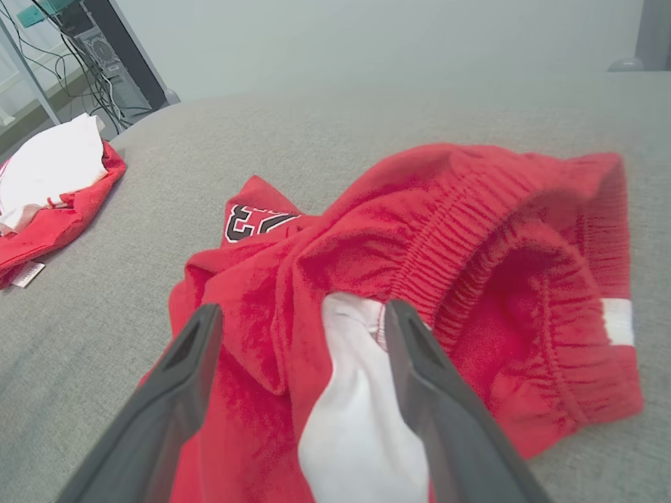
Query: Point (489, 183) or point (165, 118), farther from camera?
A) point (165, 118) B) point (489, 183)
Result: A)
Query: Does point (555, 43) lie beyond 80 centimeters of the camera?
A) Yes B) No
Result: B)
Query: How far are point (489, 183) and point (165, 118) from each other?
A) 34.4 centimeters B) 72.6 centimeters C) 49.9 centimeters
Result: C)
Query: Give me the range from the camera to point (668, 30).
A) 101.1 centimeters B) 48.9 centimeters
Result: B)
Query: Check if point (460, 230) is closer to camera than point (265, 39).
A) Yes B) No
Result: A)
